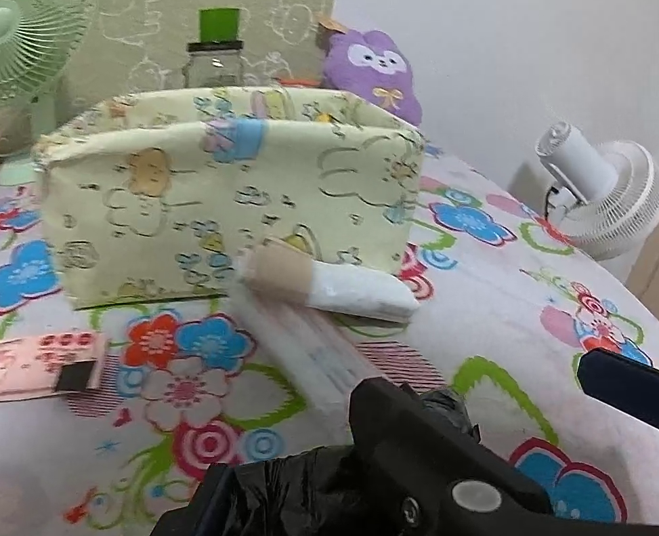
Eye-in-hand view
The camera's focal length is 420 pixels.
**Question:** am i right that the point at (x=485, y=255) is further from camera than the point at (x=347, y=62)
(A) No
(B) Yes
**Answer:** (A)

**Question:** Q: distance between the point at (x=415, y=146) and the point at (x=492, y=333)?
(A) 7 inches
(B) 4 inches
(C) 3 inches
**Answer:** (B)

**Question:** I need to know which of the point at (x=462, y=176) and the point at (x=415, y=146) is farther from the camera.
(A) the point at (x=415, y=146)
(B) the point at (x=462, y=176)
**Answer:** (B)

